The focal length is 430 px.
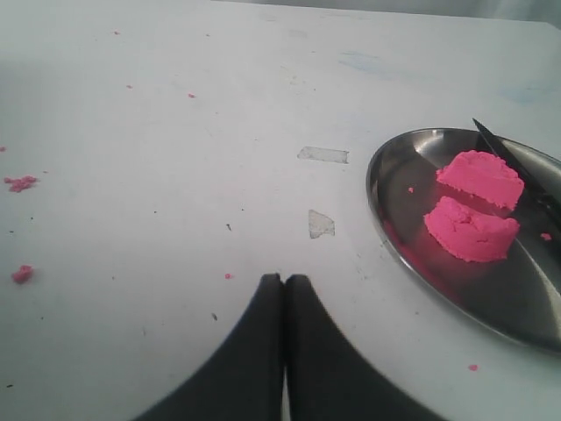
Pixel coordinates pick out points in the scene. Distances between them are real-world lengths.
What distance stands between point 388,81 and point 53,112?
393 millimetres

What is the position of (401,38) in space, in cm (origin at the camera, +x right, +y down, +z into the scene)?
(19.2, -24.3, 68.9)

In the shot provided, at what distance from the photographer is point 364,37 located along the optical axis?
664 millimetres

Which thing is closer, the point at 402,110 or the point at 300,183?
the point at 300,183

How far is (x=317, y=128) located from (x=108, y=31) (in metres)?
0.297

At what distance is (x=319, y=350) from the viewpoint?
0.079 m

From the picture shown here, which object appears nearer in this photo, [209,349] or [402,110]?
[209,349]

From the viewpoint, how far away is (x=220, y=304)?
275 millimetres

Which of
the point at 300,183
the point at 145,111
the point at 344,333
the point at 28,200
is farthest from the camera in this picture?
the point at 145,111

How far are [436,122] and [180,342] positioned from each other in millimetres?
385

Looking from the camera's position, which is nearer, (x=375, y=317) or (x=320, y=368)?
(x=320, y=368)

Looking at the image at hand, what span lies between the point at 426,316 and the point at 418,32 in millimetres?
565

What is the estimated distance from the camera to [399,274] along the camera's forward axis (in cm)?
32.0

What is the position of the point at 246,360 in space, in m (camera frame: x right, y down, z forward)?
(-0.006, 0.029, 0.075)

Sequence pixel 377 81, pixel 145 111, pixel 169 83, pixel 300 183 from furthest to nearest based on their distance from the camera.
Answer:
pixel 377 81
pixel 169 83
pixel 145 111
pixel 300 183

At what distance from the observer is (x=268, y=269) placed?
0.992ft

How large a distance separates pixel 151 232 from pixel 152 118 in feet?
0.478

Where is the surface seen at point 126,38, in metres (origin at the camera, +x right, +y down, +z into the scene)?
(-0.187, -0.187, 0.530)

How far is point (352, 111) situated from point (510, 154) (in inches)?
6.59

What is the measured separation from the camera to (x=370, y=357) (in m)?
0.267

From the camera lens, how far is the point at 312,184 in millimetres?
379

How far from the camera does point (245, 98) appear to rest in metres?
0.470

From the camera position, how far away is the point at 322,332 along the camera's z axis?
0.281ft
